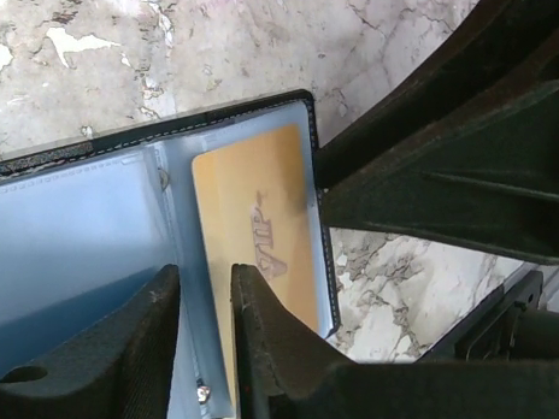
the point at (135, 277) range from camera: 5.5 inches
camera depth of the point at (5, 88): 4.6 inches
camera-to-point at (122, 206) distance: 5.3 inches
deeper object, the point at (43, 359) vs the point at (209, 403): The point at (209, 403)
